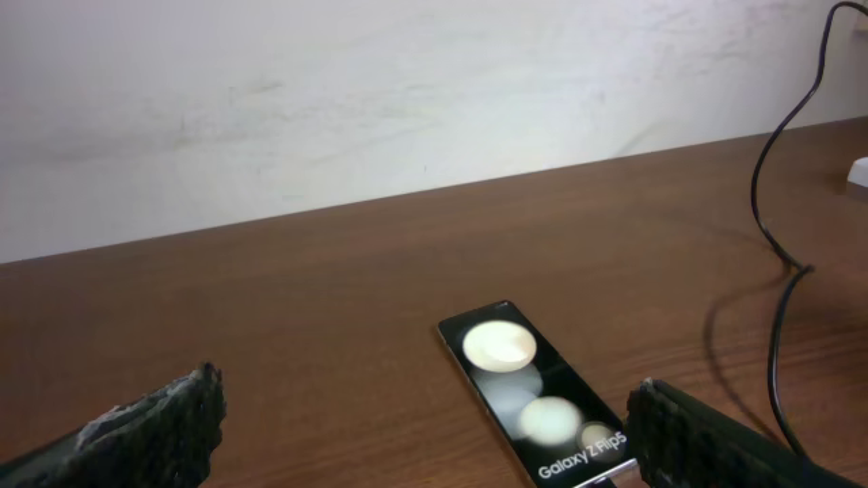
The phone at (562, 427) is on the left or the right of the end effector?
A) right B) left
A)
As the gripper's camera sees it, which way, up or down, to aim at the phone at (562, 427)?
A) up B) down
B)
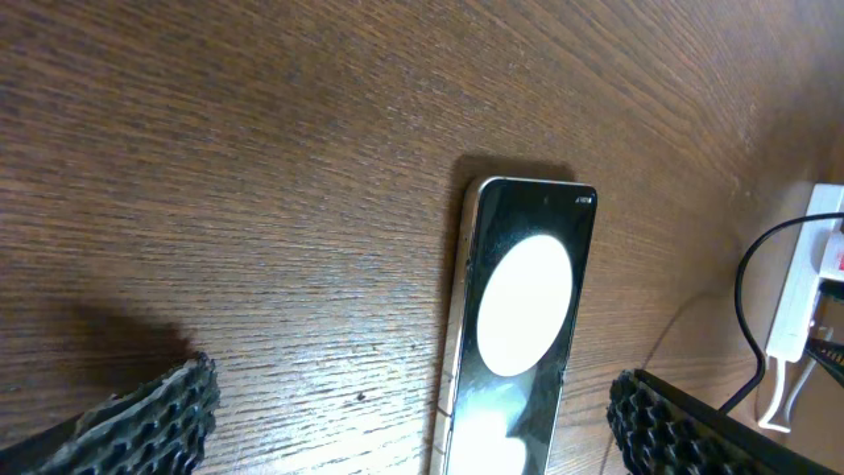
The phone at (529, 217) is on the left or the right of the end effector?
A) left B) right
B)
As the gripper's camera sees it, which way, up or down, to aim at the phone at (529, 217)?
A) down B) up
B)
